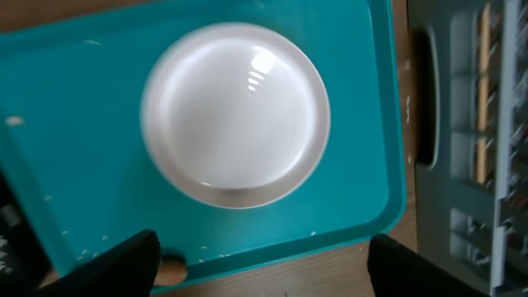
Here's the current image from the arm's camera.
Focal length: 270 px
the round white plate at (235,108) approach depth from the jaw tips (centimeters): 20.1
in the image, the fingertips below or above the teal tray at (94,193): below
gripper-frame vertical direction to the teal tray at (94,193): down
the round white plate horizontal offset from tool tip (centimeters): 3.0 to the left
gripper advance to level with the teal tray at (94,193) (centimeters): 17.2
